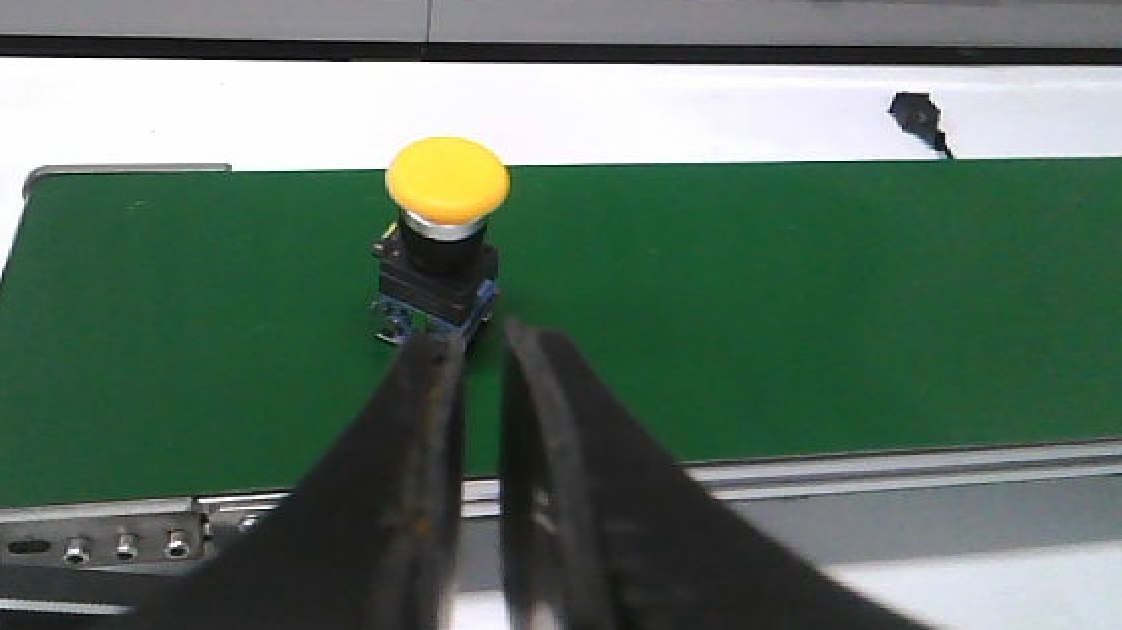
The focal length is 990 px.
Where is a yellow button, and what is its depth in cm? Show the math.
Position in the image: (444, 178)
Edges: (387, 181), (508, 181)
Span in pixels = 508 − 387 = 121 px
Real span ≈ 3.9 cm
Distance = focal length × real span / span in pixels = 990 × 3.9 / 121 = 31.9 cm
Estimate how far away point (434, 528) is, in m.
0.07
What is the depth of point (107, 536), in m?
0.29
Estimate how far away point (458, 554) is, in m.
0.07
